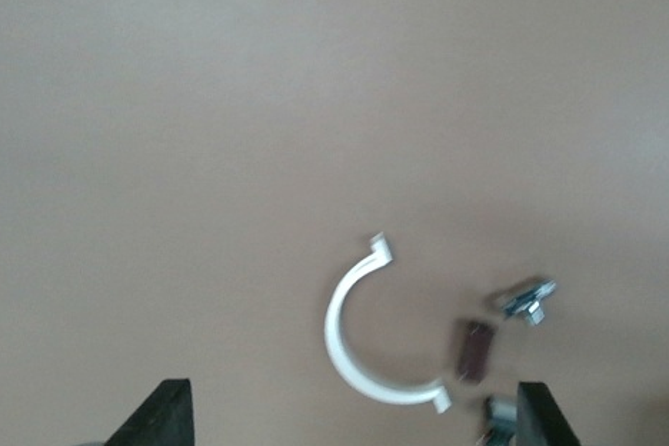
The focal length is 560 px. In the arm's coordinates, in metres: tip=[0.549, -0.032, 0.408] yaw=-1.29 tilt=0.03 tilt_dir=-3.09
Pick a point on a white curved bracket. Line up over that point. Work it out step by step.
White curved bracket: at (373, 386)
Going straight down, the gripper lands at: (382, 216)
Error right in the picture ~ -0.013 m
Error up in the picture ~ -0.182 m
Picture right, in the arm's axes = (cos(yaw), sin(yaw)) = (cos(-1.29), sin(-1.29)) = (0.277, -0.961)
Picture up, in the arm's axes = (-sin(yaw), cos(yaw)) = (0.961, 0.277)
Move = error right * picture right + error up * picture up = -0.013 * (0.277, -0.961) + (-0.182) * (0.961, 0.277) = (-0.179, -0.038) m
Goal = tip + move = (0.549, -0.032) + (-0.179, -0.038) = (0.370, -0.070) m
Distance to move = sqrt((-0.179)**2 + (-0.038)**2) = 0.183 m
Already lined up (within 0.02 m)? 0.183 >= 0.02, so no
